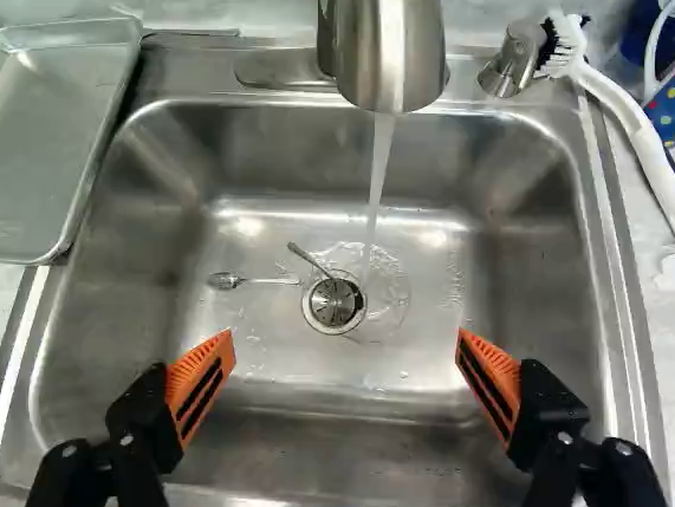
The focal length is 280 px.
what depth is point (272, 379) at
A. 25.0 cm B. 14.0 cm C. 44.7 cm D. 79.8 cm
C. 44.7 cm
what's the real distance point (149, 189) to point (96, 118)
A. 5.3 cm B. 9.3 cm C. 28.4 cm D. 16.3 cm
B. 9.3 cm
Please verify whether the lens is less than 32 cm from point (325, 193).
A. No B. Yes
A. No
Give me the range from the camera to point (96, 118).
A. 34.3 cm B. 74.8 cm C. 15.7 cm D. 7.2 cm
A. 34.3 cm
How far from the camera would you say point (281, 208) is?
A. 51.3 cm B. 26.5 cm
A. 51.3 cm
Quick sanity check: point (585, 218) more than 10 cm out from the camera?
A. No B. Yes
B. Yes
